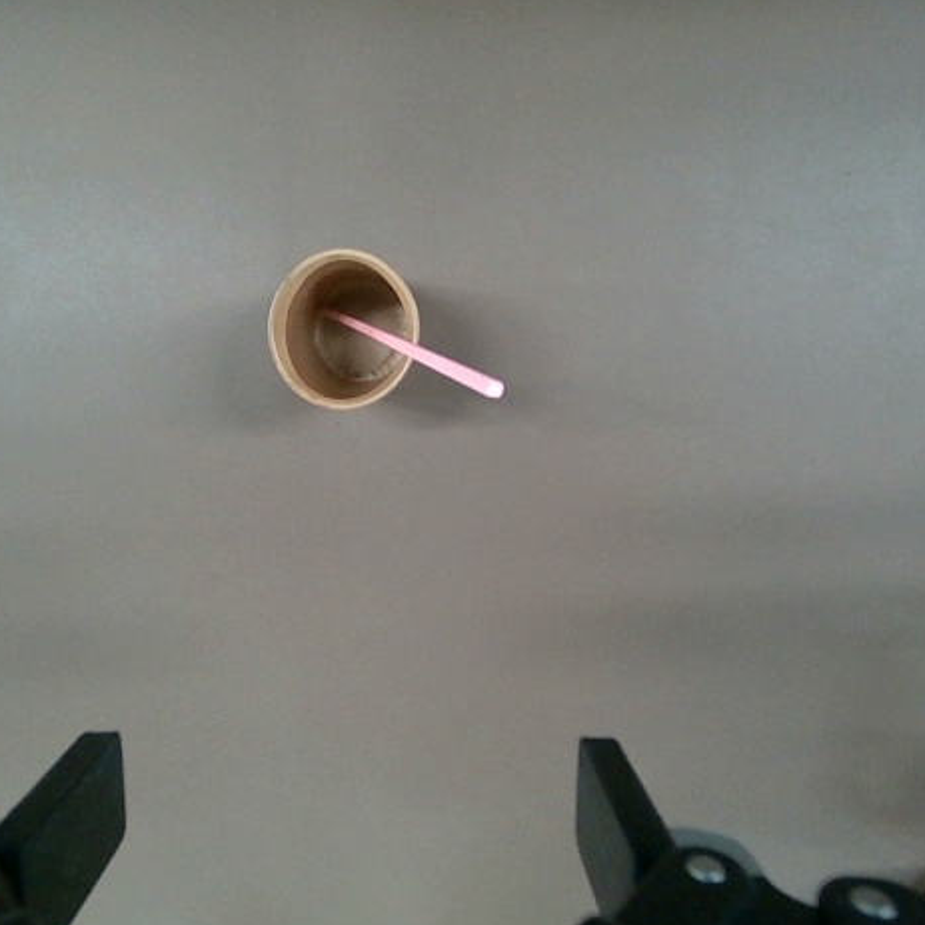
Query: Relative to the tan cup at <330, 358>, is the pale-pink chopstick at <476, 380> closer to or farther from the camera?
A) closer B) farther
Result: A
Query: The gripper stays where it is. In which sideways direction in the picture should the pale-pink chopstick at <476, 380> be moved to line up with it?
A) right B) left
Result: B
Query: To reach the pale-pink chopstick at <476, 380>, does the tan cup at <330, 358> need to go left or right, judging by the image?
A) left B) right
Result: B
